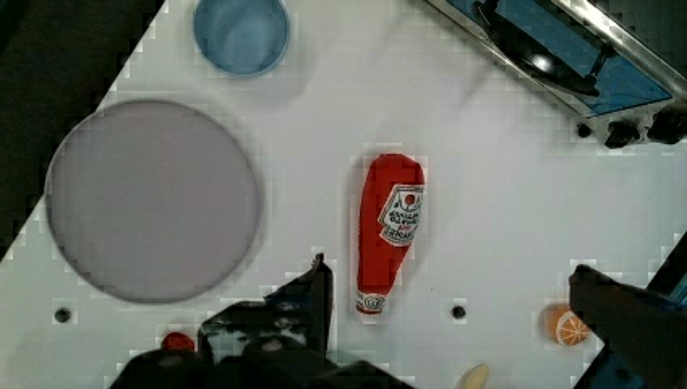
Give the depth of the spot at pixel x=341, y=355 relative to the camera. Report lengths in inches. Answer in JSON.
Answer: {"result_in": 22.9}
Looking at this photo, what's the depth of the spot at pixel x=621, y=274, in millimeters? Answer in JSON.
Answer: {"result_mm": 571}
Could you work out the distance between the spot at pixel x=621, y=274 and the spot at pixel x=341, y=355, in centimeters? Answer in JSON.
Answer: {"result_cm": 33.4}
